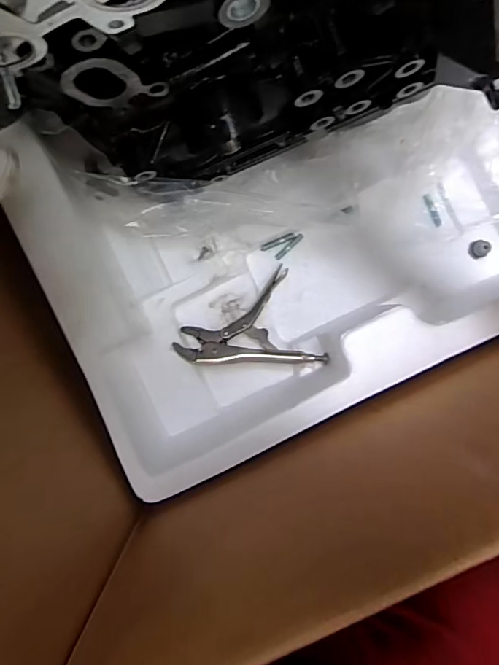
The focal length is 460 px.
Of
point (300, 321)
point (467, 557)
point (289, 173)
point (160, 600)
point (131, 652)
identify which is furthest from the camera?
point (300, 321)

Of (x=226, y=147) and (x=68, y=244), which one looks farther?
(x=68, y=244)

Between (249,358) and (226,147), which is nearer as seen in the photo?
(226,147)

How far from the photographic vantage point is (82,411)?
16.34 inches

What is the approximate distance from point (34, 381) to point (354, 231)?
42.3cm

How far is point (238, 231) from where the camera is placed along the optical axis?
55.6 centimetres

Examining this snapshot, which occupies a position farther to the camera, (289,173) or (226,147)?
(289,173)

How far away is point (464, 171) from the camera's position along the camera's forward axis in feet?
1.92

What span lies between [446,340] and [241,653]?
33.2 centimetres

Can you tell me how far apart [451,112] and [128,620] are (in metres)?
0.62

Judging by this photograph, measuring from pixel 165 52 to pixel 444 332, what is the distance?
13.41 inches

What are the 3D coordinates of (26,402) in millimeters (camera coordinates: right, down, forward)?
(-168, 53, 347)

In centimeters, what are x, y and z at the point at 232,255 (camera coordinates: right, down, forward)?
(-2.1, -9.6, 57.2)

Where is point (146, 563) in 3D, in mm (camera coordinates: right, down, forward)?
(-76, 170, 339)

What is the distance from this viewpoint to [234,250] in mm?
572

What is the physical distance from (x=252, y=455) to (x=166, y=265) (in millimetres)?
245

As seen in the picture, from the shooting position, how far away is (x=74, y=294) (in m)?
0.43

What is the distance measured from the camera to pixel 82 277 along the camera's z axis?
1.435 ft

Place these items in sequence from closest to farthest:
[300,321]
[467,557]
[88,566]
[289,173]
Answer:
[467,557]
[88,566]
[289,173]
[300,321]

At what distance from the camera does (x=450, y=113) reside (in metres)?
0.57

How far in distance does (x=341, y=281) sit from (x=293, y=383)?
0.16 meters

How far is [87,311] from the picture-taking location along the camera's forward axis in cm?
43.5

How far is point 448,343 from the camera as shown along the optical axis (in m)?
0.44
